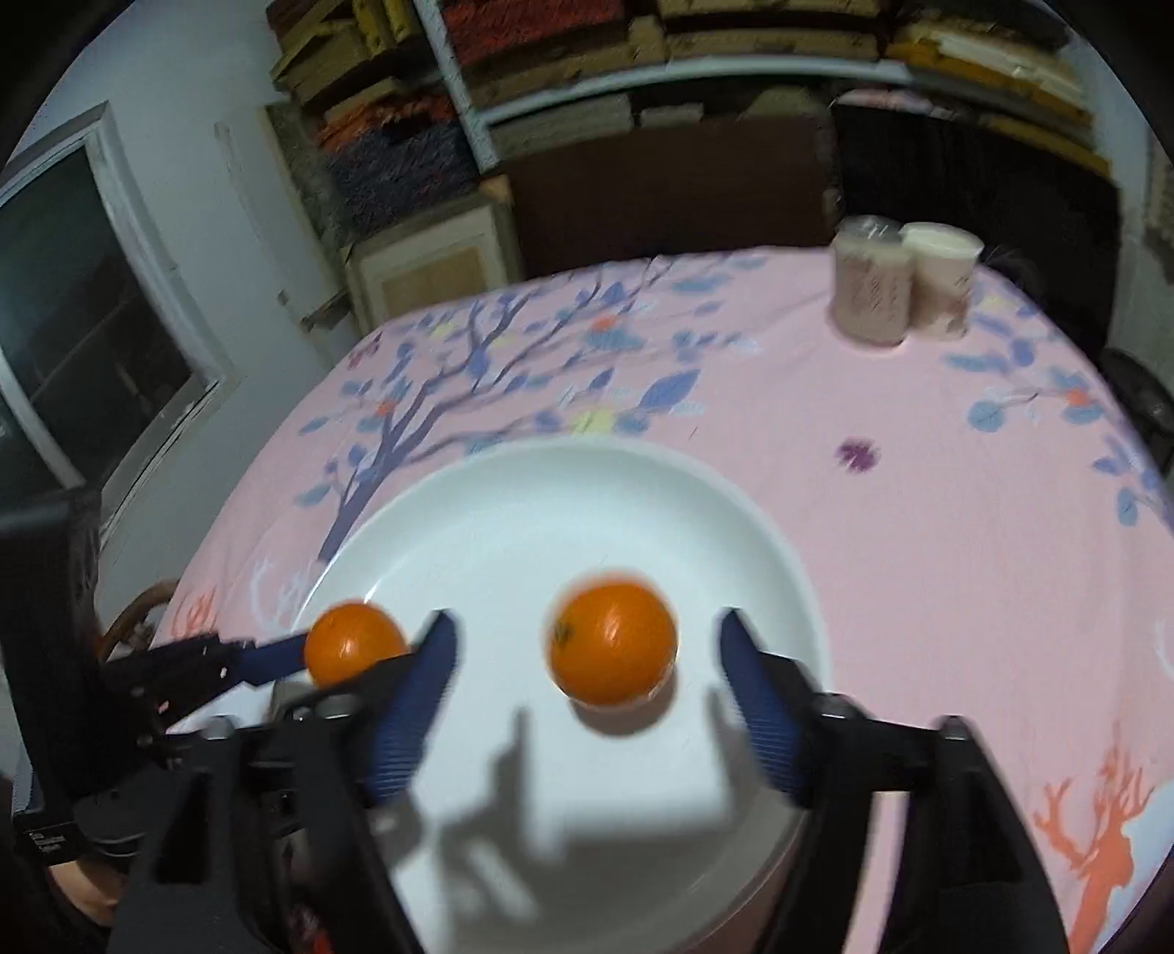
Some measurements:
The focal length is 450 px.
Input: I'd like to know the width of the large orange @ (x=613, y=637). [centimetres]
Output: 4.4 centimeters.
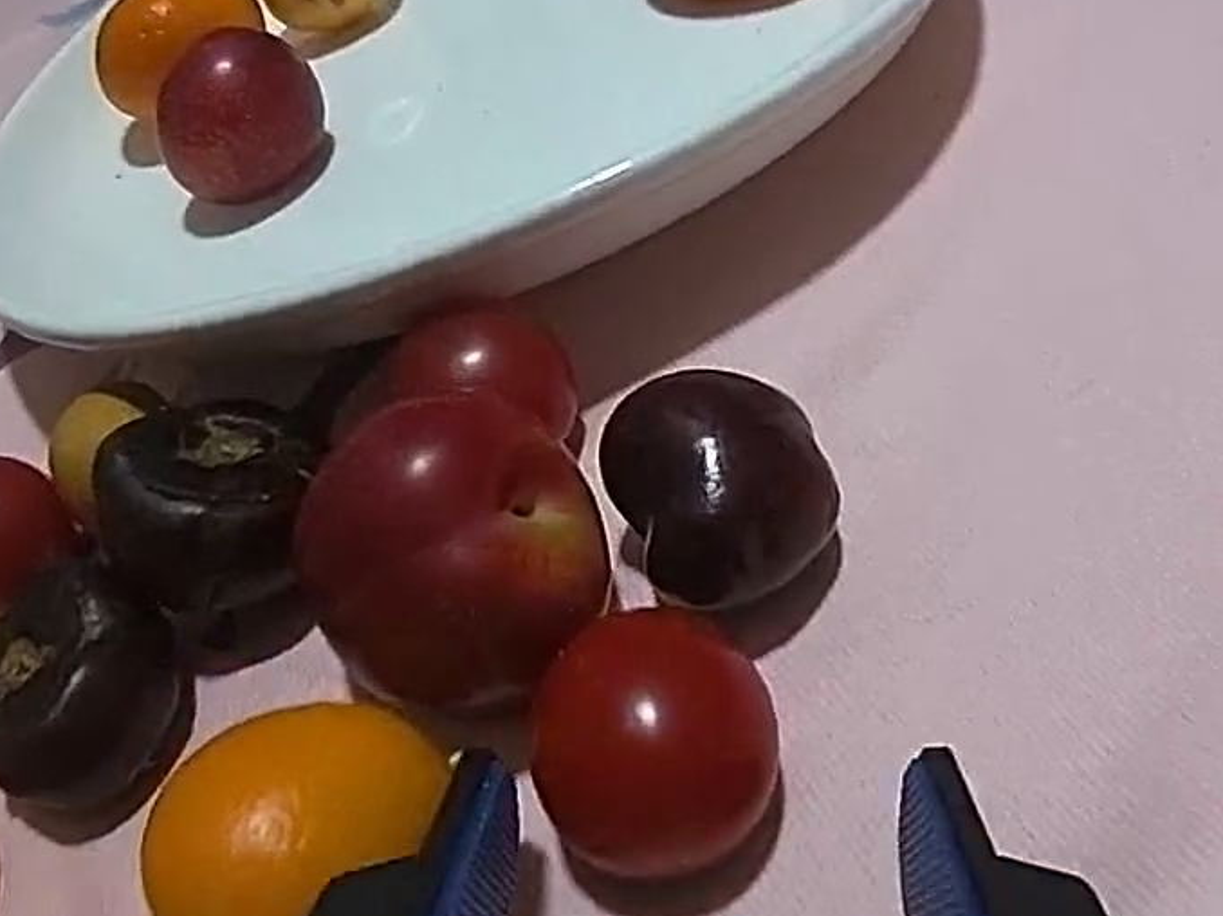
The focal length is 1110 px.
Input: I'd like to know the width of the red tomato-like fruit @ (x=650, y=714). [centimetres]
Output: 2.7 centimeters.
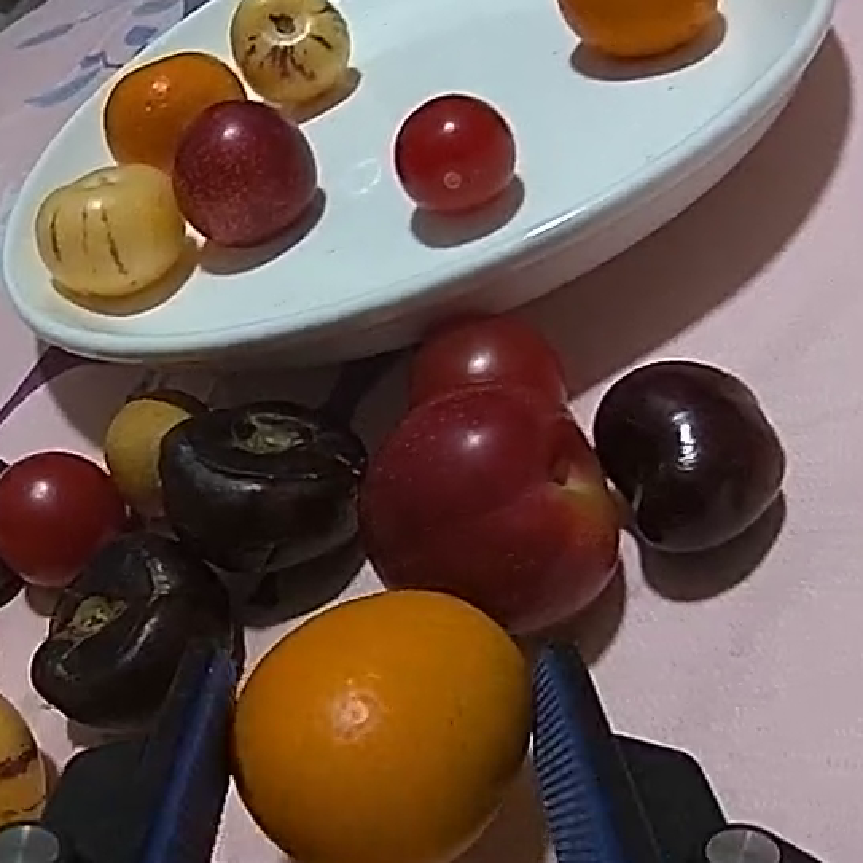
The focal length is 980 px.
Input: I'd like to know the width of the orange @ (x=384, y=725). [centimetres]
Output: 3.4 centimeters.
